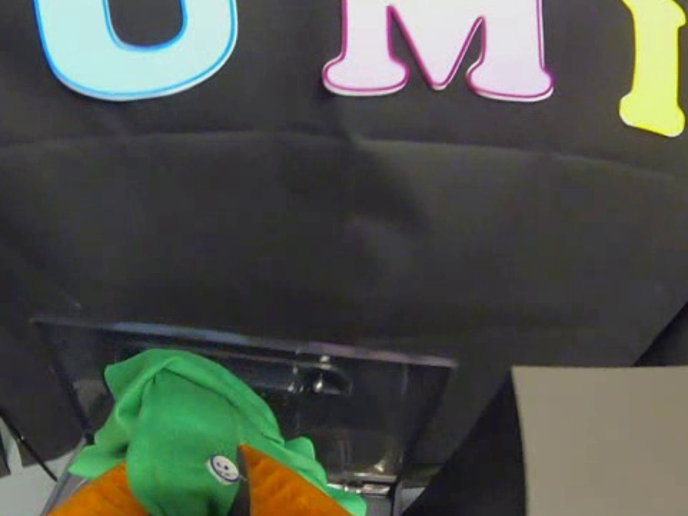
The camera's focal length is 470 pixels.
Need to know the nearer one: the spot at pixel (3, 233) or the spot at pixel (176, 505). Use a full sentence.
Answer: Of the spot at pixel (176, 505) and the spot at pixel (3, 233), the one nearer the lens is the spot at pixel (176, 505).
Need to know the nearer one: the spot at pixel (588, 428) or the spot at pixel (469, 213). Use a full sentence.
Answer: Of the spot at pixel (469, 213) and the spot at pixel (588, 428), the one nearer the lens is the spot at pixel (588, 428).
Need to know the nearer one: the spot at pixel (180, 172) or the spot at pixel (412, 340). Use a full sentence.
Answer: Of the spot at pixel (412, 340) and the spot at pixel (180, 172), the one nearer the lens is the spot at pixel (180, 172).
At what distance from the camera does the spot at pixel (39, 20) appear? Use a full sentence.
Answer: From the viewpoint of this photo, the spot at pixel (39, 20) is 48.3 centimeters away.
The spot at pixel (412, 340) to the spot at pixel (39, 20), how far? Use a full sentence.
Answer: The estimated distance from the spot at pixel (39, 20) to the spot at pixel (412, 340) is 89.8 centimeters.
